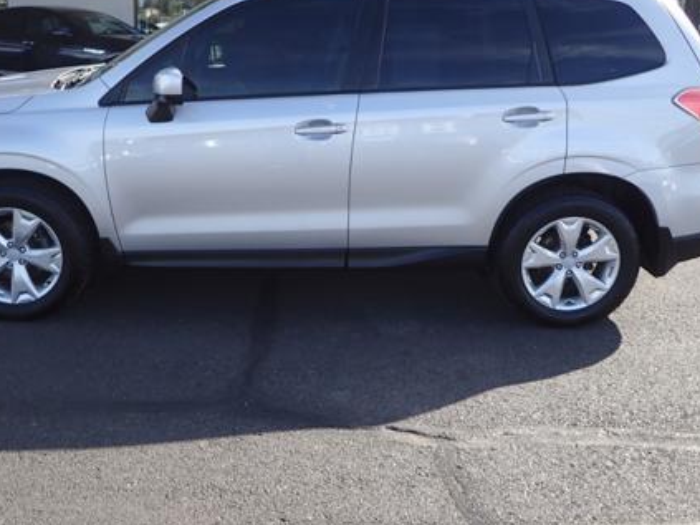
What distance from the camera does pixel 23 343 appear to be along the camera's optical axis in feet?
14.0

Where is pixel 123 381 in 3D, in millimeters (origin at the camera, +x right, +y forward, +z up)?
(-1061, 3910, -557)

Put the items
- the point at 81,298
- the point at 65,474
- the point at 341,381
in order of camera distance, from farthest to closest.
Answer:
the point at 81,298
the point at 341,381
the point at 65,474

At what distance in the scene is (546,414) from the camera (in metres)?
3.78

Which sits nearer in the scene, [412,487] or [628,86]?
[412,487]

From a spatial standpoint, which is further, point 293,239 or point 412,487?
point 293,239

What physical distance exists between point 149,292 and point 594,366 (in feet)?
8.53

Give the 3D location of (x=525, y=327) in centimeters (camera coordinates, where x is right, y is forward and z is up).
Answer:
(97, 479, -36)

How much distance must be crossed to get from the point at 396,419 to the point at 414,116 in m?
1.57

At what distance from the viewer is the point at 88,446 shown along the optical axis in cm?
335

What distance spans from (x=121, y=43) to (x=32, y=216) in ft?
31.4

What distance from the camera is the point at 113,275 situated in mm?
5401

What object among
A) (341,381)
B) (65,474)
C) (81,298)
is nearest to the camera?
(65,474)

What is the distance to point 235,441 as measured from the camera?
3.44 m

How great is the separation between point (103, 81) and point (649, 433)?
312 cm

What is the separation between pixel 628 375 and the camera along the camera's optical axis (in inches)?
166

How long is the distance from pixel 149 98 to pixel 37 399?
1.61 m

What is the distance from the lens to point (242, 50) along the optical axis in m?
4.35

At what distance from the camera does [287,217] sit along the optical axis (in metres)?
4.41

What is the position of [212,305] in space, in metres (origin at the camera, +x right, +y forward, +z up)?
(-0.81, 4.95, -0.25)

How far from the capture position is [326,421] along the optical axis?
364 cm

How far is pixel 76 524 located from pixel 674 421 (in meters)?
2.50

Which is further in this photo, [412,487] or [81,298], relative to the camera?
[81,298]
